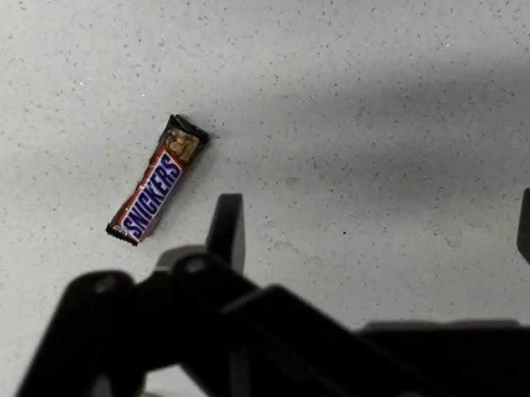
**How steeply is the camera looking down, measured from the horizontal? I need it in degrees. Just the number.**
64

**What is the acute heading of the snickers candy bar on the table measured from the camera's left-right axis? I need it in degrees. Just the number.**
59

